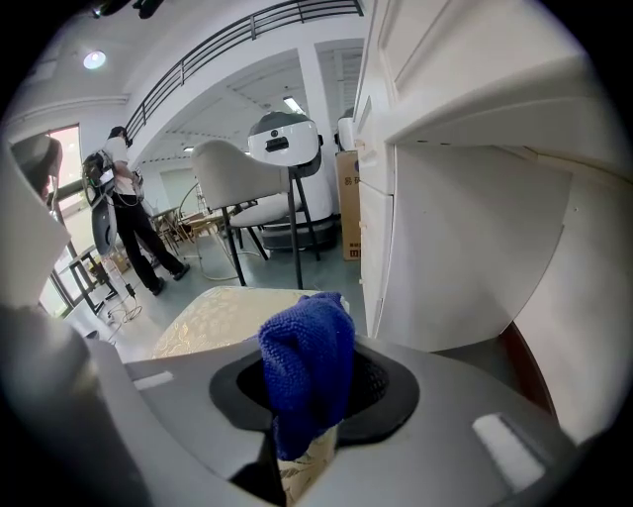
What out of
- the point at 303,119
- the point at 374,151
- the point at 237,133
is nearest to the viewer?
the point at 374,151

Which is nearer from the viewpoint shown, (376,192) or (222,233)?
(376,192)

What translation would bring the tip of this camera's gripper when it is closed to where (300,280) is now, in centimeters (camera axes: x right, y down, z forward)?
(-7.9, 6.9, 68.6)

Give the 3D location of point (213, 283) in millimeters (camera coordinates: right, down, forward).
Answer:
(-817, 203, 1042)

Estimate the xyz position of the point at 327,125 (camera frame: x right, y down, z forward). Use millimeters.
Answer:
(131, -1502, 1363)

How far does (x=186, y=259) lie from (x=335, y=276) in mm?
1960

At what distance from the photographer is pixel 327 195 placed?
1133 millimetres

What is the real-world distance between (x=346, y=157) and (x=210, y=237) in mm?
2691

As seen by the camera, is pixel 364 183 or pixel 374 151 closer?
pixel 374 151

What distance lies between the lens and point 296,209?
0.80 meters

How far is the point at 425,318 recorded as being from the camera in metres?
0.31

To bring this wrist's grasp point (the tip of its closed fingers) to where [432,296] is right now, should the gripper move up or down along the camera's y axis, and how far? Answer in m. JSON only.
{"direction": "down", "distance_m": 0.030}

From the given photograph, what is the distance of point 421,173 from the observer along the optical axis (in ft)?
0.54

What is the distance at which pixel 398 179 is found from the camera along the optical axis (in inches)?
7.08

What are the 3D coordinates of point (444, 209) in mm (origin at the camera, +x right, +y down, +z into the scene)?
(195, -74, 180)

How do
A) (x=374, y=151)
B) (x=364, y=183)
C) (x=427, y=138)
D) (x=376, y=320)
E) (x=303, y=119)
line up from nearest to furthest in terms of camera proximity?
1. (x=427, y=138)
2. (x=374, y=151)
3. (x=376, y=320)
4. (x=364, y=183)
5. (x=303, y=119)

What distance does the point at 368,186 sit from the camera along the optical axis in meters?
0.35

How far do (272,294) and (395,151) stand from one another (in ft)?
0.83

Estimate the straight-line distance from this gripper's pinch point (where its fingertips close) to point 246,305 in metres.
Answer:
0.11

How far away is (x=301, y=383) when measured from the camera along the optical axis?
0.177 feet

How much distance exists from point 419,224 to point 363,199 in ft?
0.96

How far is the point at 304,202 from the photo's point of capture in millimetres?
791

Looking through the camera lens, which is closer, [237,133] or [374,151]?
[374,151]

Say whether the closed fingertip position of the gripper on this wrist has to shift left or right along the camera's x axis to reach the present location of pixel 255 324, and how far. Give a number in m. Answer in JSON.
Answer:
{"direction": "left", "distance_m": 0.059}

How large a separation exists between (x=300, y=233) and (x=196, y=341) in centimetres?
105.4

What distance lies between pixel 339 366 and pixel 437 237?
25.3cm

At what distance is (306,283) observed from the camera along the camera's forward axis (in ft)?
2.87
